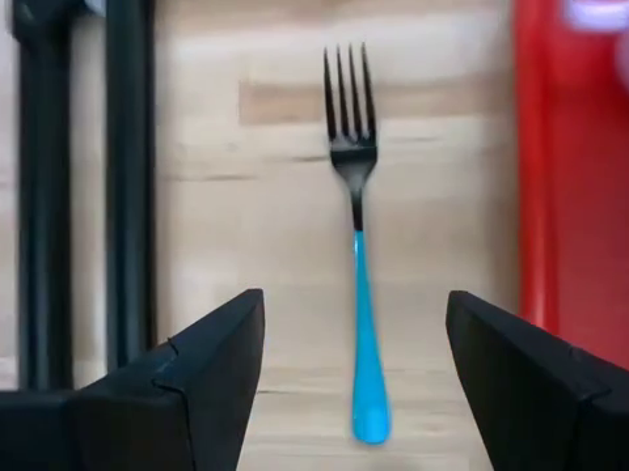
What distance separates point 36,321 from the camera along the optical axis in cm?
24.8

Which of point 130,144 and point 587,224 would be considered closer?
point 587,224

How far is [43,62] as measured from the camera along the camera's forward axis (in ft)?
0.820

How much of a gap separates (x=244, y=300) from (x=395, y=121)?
163 millimetres

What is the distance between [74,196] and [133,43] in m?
0.096

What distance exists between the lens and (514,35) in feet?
0.657

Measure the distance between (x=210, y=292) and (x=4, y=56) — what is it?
19.5cm

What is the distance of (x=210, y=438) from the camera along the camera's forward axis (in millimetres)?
69

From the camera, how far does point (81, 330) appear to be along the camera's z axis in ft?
0.831

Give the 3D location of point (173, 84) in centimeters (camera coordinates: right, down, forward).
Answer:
(-8.3, -8.9, 25.2)

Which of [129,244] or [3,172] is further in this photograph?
[3,172]

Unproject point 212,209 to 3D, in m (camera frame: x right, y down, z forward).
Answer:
(-0.058, -0.015, 0.247)

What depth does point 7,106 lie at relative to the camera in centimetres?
26.4

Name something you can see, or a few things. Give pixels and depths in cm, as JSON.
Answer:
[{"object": "blue-handled fork", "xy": [357, 236], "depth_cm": 23.0}]

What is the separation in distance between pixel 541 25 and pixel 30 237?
0.967 ft

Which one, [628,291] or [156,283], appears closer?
[628,291]

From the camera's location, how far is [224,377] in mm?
74

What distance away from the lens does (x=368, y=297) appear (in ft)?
0.750
